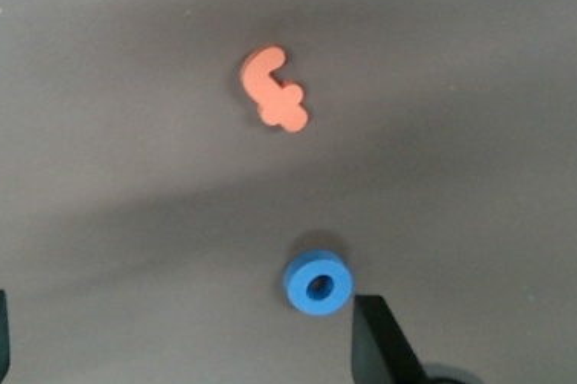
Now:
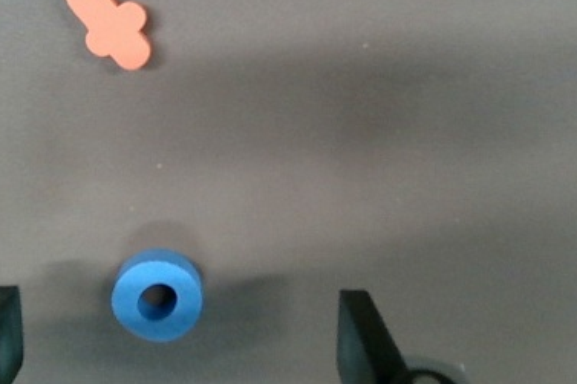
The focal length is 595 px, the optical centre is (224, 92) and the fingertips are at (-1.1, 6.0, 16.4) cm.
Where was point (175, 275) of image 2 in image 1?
[333, 268]
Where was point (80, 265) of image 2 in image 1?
[255, 260]
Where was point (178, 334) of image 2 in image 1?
[335, 308]
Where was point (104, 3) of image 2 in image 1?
[273, 88]
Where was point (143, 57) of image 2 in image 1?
[302, 122]
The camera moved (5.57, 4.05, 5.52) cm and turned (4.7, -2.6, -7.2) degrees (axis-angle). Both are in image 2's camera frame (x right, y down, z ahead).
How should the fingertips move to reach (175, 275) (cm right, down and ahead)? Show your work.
In image 1: (333, 268)
Lens distortion: small
Without the rotation = (333, 268) rotated by (-4.7, 2.6, 7.2) degrees = (338, 339)
Parallax in x = 338 - 175 = 163 px
Pixels from centre = 338 - 224 = 114 px
Depth = (focal length * move right - pixels from centre * move ahead) / parallax = (595 * 5.57 - 114 * 5.52) / 163 = (3314.15 - 629.28) / 163 = 2684.87 / 163 = 16.5 cm
Right of the camera = (x - centre x) * depth / focal length = (175 - 224) * 16.5 / 595 = -1.4 cm
Down from the camera = (y - centre y) * depth / focal length = (275 - 92) * 16.5 / 595 = 5.1 cm
Offset = (right, down, depth) - fingertips = (-1.4, 5.1, 16.5) - (-1.1, 6.0, 16.4) = (-0.3, -0.9, 0.1) cm
Would closing now pinch that exact spot? yes
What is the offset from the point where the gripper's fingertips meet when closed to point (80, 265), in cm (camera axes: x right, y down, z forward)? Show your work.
In image 1: (255, 260)
Lens distortion: small
Without the rotation = (255, 260) rotated by (-4.7, 2.6, 7.2) degrees = (258, 319)
Parallax in x = 258 - 80 = 178 px
Pixels from centre = 258 - 224 = 34 px
Depth = (focal length * move right - pixels from centre * move ahead) / parallax = (595 * 5.57 - 34 * 5.52) / 178 = (3314.15 - 187.68) / 178 = 3126.47 / 178 = 17.6 cm
Right of the camera = (x - centre x) * depth / focal length = (80 - 224) * 17.6 / 595 = -4.3 cm
Down from the camera = (y - centre y) * depth / focal length = (265 - 92) * 17.6 / 595 = 5.1 cm
Offset = (right, down, depth) - fingertips = (-4.3, 5.1, 17.6) - (-1.1, 6.0, 16.4) = (-3.2, -0.9, 1.2) cm
Would closing now pinch that exact spot? maybe
